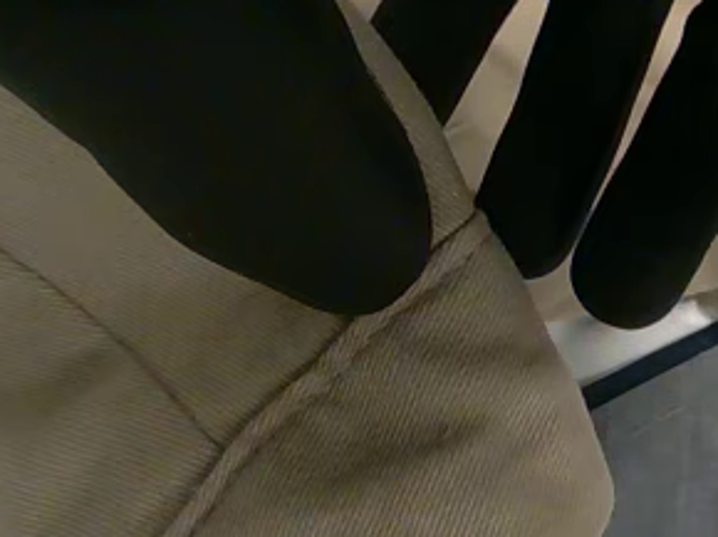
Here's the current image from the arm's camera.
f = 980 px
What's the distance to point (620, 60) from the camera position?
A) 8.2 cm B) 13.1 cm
B) 13.1 cm
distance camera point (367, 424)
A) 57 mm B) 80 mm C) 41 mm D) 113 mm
D) 113 mm
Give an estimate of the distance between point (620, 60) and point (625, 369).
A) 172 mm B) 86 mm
B) 86 mm
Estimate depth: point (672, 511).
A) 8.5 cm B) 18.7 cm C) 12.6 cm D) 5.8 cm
B) 18.7 cm
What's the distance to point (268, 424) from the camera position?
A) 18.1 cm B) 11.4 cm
B) 11.4 cm
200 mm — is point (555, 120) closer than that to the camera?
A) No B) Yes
B) Yes
